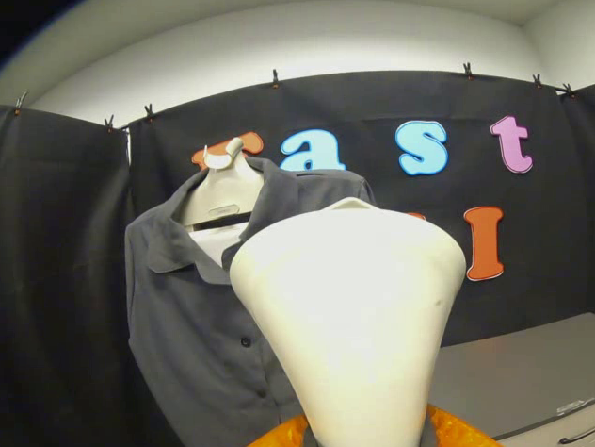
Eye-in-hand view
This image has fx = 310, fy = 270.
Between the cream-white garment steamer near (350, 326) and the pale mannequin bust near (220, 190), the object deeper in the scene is the pale mannequin bust.
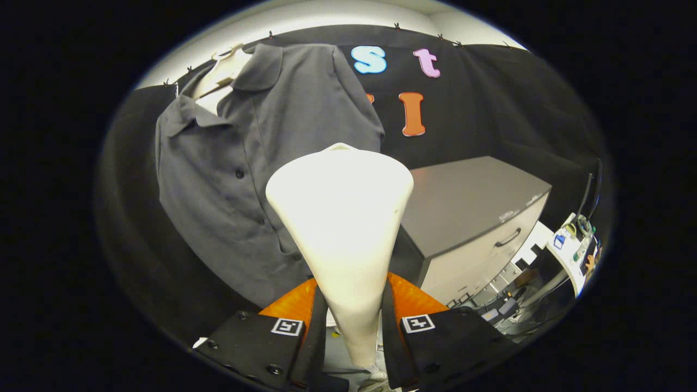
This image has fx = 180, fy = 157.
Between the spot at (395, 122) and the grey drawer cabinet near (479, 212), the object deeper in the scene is the spot at (395, 122).
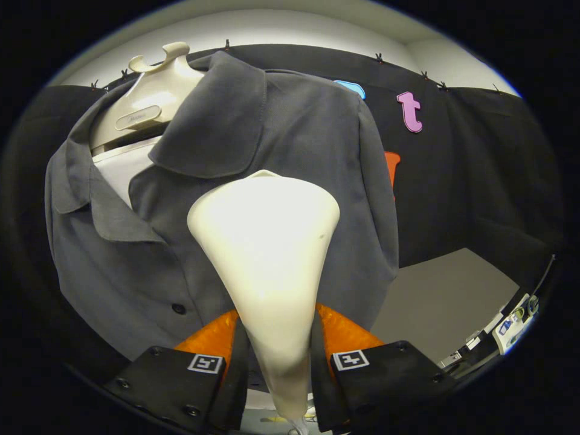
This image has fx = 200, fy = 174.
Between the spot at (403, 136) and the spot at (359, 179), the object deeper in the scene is the spot at (403, 136).
